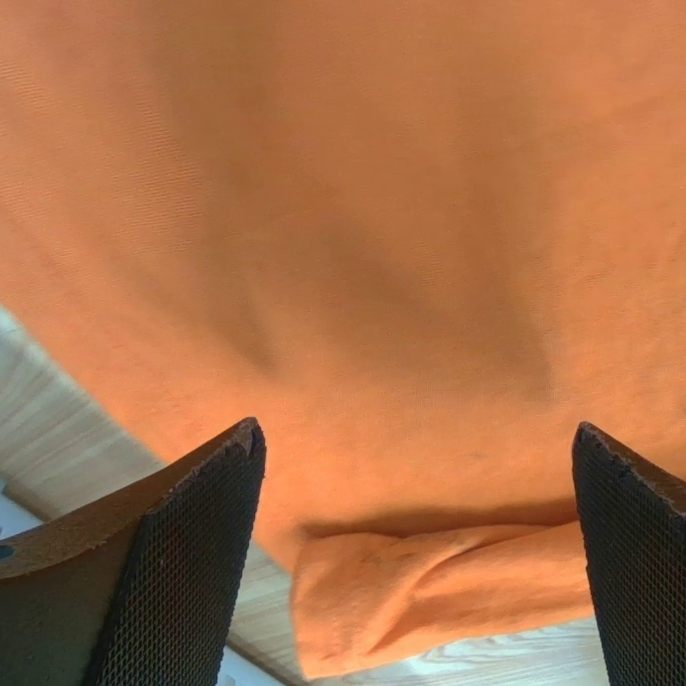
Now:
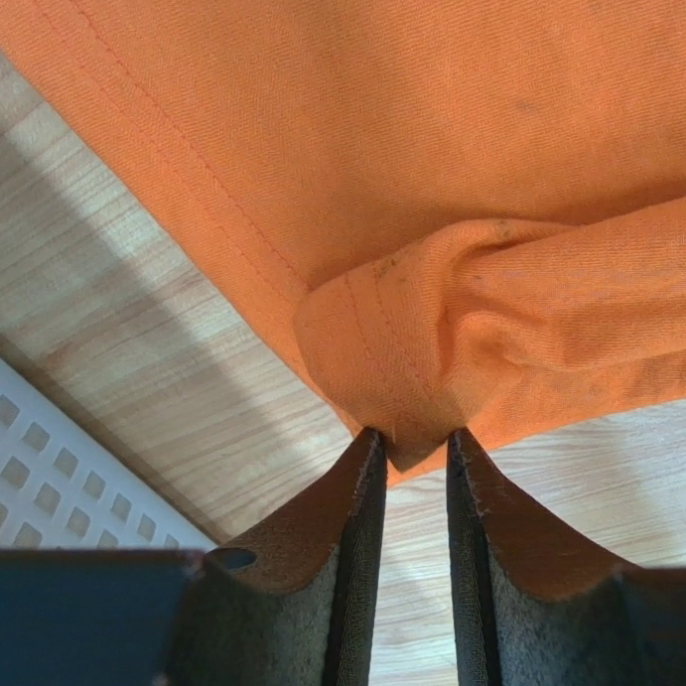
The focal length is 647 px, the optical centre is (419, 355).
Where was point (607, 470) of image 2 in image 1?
hidden
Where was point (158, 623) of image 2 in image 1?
on the gripper
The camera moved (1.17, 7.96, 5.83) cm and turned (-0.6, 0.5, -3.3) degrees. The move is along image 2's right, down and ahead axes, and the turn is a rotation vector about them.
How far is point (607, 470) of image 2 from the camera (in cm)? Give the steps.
In image 1: hidden, so can't triangulate
Depth by eye ≈ 18.8 cm
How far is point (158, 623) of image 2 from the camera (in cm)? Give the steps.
In image 1: it moves with the camera, so can't triangulate
Depth by eye ≈ 3.1 cm
